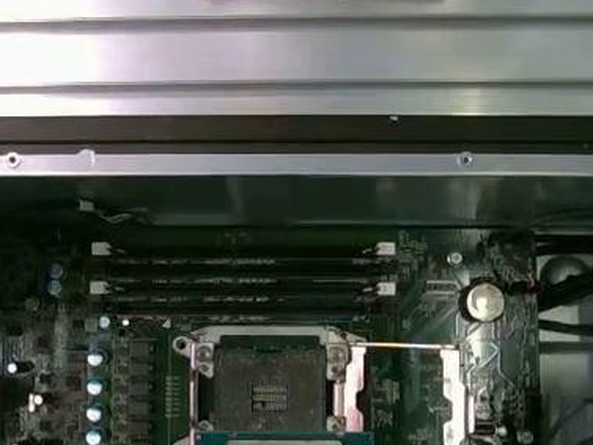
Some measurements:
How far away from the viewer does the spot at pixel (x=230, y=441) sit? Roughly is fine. 6 in
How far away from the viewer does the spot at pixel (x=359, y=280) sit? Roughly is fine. 13 in
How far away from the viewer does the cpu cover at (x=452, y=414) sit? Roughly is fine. 11 in
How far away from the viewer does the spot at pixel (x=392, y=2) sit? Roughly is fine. 15 in
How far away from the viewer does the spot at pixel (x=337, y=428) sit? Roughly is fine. 12 in
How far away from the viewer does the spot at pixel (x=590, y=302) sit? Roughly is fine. 14 in
